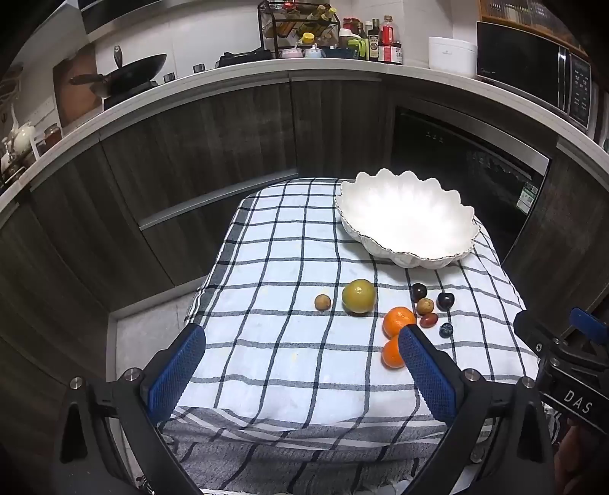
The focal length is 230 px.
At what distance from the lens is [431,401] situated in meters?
0.068

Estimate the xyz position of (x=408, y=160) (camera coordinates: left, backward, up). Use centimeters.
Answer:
(-40.6, -76.6, 37.9)

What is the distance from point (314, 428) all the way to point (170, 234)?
74.8 cm

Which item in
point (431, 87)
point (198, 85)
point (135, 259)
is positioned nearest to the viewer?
point (198, 85)

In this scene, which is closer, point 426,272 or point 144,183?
point 426,272

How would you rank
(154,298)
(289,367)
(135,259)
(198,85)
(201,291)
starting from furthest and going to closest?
1. (154,298)
2. (135,259)
3. (198,85)
4. (201,291)
5. (289,367)

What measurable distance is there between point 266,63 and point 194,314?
644mm

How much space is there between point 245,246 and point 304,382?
269 millimetres

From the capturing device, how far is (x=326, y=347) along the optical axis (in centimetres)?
29.1

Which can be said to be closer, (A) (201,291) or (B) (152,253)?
(A) (201,291)

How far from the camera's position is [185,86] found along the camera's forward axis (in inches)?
16.81

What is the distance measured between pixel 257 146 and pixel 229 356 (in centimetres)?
61.6

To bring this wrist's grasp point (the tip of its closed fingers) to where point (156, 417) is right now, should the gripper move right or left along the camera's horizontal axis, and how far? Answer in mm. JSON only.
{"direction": "left", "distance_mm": 50}

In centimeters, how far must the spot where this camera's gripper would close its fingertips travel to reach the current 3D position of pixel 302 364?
17.4

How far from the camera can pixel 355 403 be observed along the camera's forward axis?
23.2 cm

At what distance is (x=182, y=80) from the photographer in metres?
0.410

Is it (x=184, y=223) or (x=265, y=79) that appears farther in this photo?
(x=184, y=223)

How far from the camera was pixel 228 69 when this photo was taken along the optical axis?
1.453ft

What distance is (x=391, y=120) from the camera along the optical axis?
74.1 centimetres

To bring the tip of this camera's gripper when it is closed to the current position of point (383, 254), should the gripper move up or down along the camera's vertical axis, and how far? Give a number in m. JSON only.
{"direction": "up", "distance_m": 0.044}

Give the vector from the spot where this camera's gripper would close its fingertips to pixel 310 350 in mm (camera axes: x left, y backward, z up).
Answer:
(-11, -158, -82)

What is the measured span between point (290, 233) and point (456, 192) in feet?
1.216

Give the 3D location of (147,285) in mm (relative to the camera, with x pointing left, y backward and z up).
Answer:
(626, -795, -101)

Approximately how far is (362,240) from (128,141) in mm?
660

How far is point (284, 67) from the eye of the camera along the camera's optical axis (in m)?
0.496

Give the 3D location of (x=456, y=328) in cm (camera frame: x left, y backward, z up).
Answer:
(-23.1, -28.3, -10.1)

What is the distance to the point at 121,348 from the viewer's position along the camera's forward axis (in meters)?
0.760
